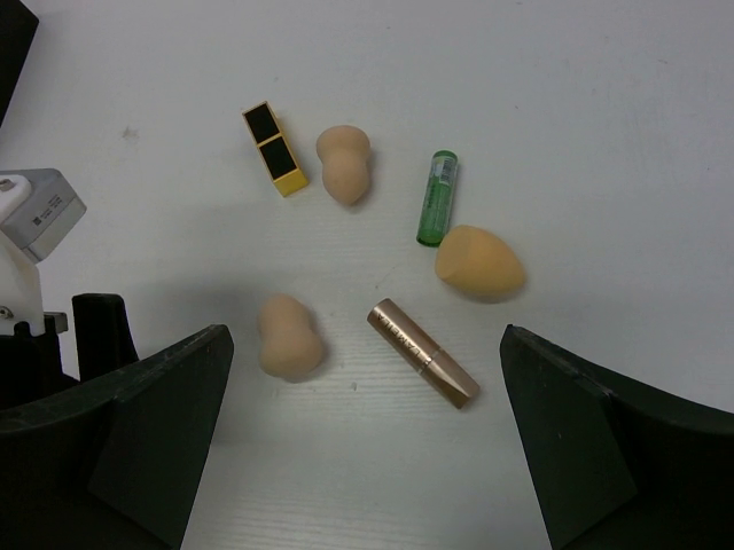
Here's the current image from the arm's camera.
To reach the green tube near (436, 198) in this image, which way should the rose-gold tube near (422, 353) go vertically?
up

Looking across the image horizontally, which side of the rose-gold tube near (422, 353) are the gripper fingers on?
left

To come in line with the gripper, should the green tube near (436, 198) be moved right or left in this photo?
left

